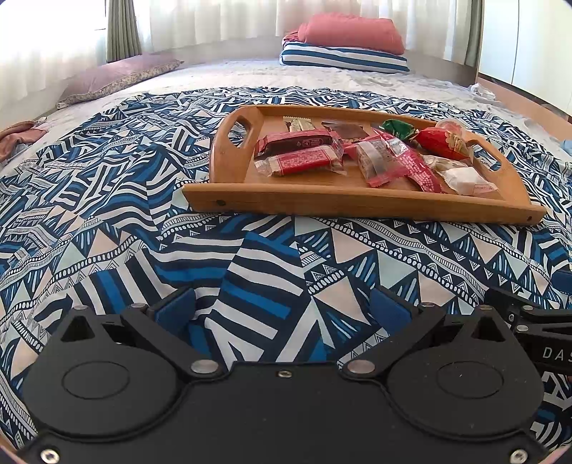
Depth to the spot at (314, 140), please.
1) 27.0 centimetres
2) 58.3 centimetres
1)
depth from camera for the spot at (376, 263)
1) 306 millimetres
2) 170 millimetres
2)
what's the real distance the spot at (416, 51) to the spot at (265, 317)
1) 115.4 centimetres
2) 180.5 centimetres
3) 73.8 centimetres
2)
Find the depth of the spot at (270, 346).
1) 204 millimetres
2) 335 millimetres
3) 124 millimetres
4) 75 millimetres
3)
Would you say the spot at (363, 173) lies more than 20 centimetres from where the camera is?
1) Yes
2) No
1)
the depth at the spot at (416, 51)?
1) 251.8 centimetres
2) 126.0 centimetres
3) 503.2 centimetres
2)
